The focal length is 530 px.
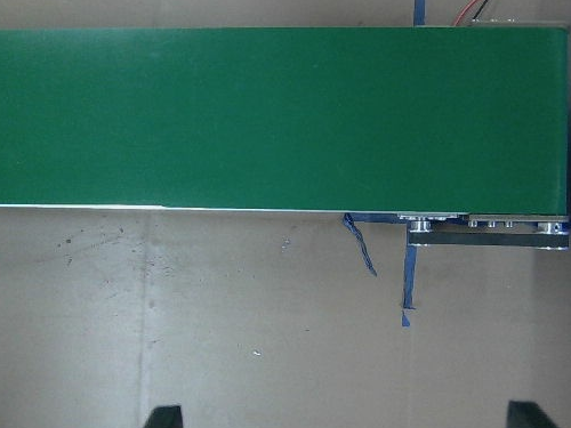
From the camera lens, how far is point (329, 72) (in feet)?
1.420

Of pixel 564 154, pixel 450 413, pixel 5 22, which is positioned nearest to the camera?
pixel 564 154

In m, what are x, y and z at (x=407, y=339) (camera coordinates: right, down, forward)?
(0.114, 0.117, 0.490)

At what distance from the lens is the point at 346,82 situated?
431 millimetres

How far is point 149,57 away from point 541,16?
0.357 m

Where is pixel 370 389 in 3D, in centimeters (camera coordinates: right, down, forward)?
(8.0, 16.5, 49.2)

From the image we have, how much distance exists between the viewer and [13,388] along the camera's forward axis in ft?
1.719

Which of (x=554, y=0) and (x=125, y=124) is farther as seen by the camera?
(x=554, y=0)

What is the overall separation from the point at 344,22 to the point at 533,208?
0.799ft

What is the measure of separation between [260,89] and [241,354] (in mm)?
246

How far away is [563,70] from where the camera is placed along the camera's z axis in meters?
0.417

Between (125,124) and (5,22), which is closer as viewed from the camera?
(125,124)

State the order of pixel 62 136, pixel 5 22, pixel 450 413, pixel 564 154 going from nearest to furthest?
pixel 564 154 < pixel 62 136 < pixel 450 413 < pixel 5 22

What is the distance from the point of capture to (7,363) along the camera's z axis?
525 millimetres

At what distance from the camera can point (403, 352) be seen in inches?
19.31

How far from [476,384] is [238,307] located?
0.766 feet

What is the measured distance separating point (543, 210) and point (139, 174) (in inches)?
12.83

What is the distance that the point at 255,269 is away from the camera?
1.658ft

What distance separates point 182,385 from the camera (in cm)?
50.9

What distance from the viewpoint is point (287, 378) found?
0.500 meters

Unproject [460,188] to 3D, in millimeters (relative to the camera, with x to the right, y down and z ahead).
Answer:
(140, -20, 419)

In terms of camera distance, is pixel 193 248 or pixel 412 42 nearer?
pixel 412 42

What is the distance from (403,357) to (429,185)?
6.76 inches
